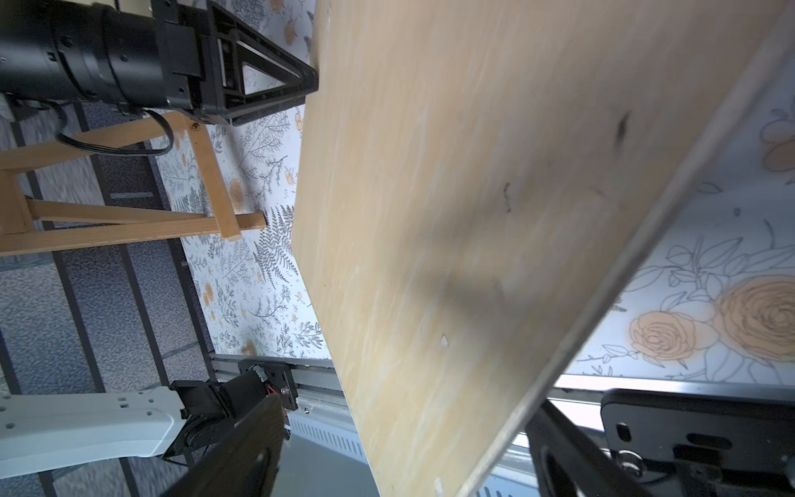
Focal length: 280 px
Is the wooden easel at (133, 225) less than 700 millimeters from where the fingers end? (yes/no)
yes
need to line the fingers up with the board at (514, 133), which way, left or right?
Looks like right.
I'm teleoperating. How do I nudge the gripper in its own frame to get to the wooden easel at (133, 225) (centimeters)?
It's 31.4 centimeters left, 3.1 centimeters down and 23.6 centimeters forward in the gripper's frame.
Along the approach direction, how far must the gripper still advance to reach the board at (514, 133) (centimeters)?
It's 2.6 centimeters.
